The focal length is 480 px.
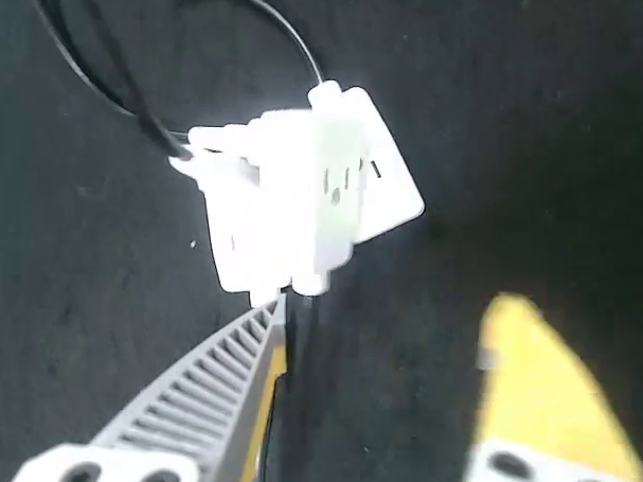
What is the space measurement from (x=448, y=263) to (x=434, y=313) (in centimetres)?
2.0

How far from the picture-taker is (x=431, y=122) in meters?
0.182

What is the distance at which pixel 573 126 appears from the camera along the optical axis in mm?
173

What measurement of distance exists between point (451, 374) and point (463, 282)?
0.035 m

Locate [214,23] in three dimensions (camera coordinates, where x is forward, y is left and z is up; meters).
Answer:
(0.196, 0.044, 0.089)

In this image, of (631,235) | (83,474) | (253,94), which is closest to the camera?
(83,474)

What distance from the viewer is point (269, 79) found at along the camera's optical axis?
0.631ft

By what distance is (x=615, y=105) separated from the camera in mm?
170

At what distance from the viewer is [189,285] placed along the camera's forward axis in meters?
0.200

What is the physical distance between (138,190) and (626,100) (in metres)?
0.189

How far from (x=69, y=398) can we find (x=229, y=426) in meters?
0.164

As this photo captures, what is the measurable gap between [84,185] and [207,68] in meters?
0.074

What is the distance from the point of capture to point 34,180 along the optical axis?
0.213 m

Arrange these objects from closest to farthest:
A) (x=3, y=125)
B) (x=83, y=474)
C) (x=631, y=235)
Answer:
(x=83, y=474) < (x=631, y=235) < (x=3, y=125)

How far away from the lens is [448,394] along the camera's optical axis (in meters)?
0.184

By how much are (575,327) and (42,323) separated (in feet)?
0.717

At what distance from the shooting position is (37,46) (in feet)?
0.690

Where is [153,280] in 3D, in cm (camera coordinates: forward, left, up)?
(20.3, 7.1, -1.7)

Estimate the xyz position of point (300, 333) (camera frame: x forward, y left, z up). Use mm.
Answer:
(193, 8, -37)

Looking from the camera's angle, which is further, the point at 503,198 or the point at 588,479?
the point at 503,198

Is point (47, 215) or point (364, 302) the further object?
point (47, 215)

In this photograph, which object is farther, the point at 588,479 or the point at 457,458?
the point at 457,458

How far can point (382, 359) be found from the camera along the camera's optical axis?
188mm
